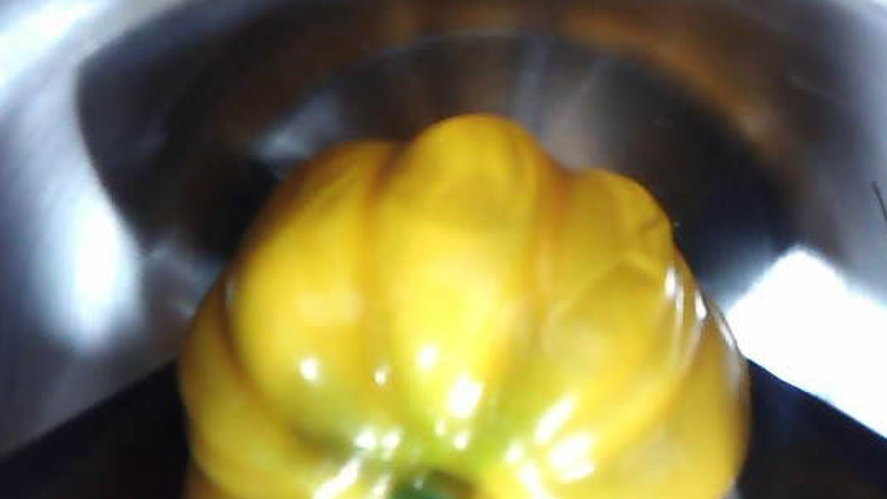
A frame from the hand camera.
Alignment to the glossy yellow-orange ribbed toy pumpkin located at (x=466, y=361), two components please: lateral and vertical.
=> 0.1 cm to the left and 2.8 cm up in the gripper frame.
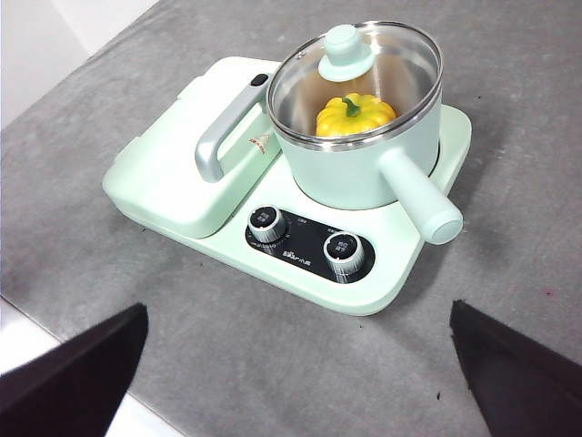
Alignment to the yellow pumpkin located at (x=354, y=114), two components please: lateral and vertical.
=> 5.3 cm to the right and 2.2 cm up in the gripper frame.
